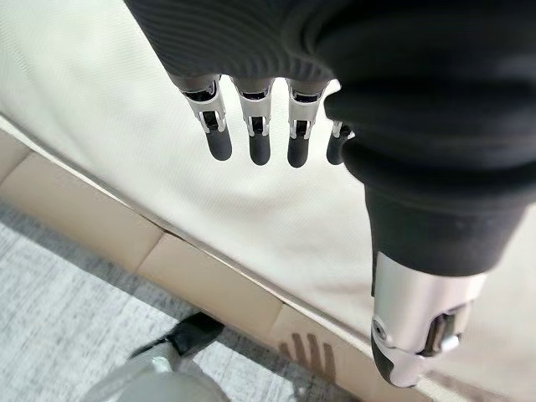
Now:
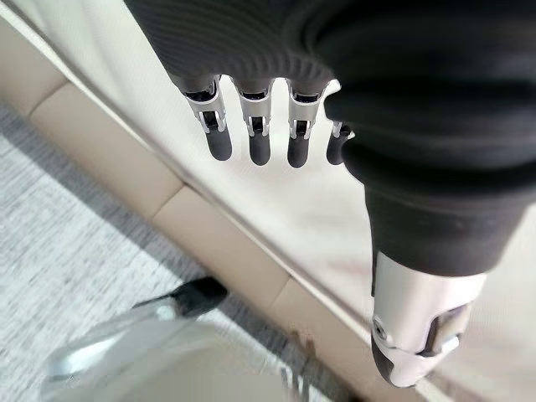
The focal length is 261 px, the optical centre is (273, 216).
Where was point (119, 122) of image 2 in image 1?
[91, 181]
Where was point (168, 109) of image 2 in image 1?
[140, 165]
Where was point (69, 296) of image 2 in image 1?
[64, 355]
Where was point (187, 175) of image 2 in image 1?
[167, 222]
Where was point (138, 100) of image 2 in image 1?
[108, 160]
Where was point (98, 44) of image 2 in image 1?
[59, 113]
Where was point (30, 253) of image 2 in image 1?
[18, 318]
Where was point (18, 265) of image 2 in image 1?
[7, 333]
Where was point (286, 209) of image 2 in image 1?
[269, 244]
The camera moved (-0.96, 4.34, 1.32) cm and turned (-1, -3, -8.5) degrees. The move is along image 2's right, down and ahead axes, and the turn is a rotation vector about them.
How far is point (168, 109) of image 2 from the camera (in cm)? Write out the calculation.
Match in image 1: (140, 165)
Lens distortion: small
Corrected for the turn = (140, 165) rotated by (1, 3, 8.5) degrees = (165, 144)
Disparity in y = 144 - 109 = 35 px
Pixels from centre = 144 - 216 = -72 px
Depth = (focal length * move down - pixels from centre * move ahead) / disparity = (261 * 4.34 - (-72) * 1.32) / 35 = (1132.74 - (-95.04)) / 35 = 1227.78 / 35 = 35.1 cm
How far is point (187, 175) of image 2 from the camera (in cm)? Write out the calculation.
Match in image 1: (167, 222)
Lens distortion: small
Corrected for the turn = (167, 222) rotated by (1, 3, 8.5) degrees = (183, 203)
Disparity in y = 203 - 175 = 28 px
Pixels from centre = 203 - 216 = -13 px
Depth = (focal length * move down - pixels from centre * move ahead) / disparity = (261 * 4.34 - (-13) * 1.32) / 28 = (1132.74 - (-17.16)) / 28 = 1149.9 / 28 = 41.1 cm
